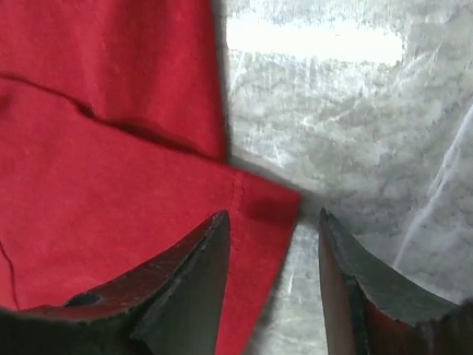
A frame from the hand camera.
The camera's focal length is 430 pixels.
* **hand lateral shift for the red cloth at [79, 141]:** left by 9 cm
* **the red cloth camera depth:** 18 cm
